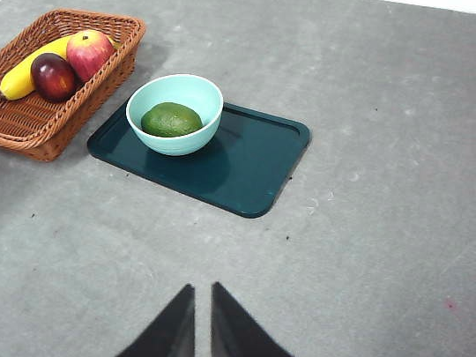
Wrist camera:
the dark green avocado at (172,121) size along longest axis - 3.0in
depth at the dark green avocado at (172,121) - 18.9in
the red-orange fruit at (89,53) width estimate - 2.6in
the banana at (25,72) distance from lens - 22.9in
